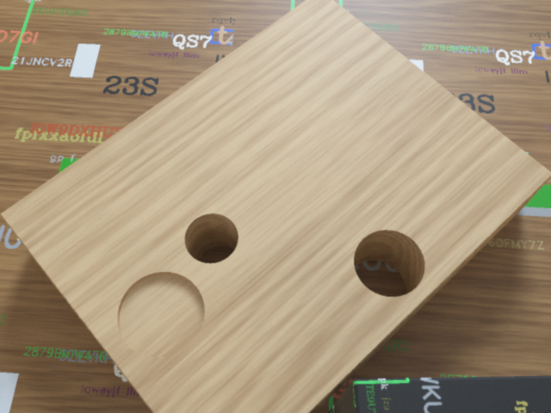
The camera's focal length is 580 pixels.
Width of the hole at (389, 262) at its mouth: 3.1 centimetres
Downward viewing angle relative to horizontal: 65 degrees
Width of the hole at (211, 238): 2.4 centimetres
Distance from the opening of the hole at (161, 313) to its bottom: 0.3 centimetres
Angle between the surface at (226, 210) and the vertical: 90 degrees
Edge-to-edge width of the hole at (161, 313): 3.6 centimetres
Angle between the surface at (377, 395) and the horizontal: 0 degrees
